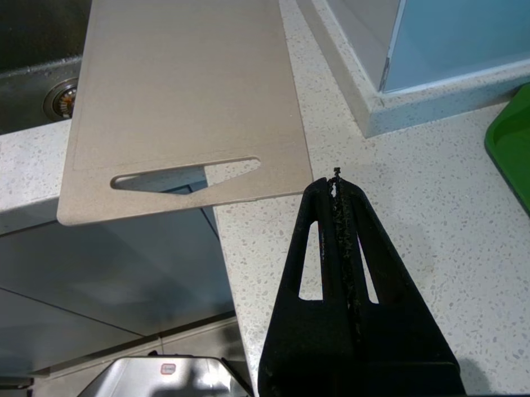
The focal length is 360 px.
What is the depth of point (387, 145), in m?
0.400
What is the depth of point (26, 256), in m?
0.470
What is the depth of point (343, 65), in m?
0.400
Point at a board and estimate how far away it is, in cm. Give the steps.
Location: (184, 101)
Edge pixels: (74, 114), (294, 83)
Size in pixels = sqrt((294 - 74)**2 + (114 - 83)**2) = 222 px
Real size ~ 26.0 cm
Depth = focal length * real size / size in pixels = 360 * 26.0 / 222 = 42.2 cm
